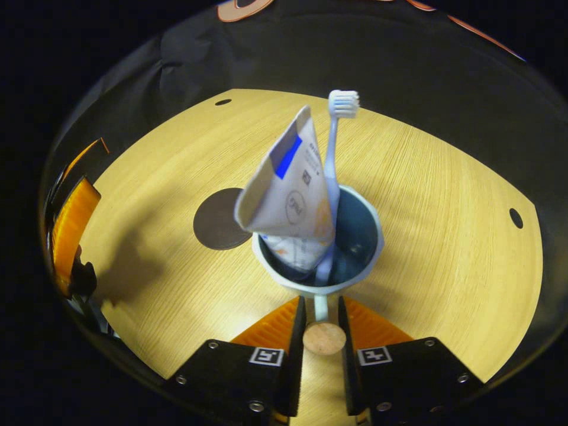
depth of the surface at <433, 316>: 12.6 cm
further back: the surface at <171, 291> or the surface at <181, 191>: the surface at <181, 191>
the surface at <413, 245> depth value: 17.8 cm
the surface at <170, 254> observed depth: 21.0 cm
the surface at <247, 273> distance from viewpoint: 18.6 cm
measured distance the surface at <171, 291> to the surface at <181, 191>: 17.1 cm
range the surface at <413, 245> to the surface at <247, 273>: 19.0 cm
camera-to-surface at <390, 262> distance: 17.3 cm
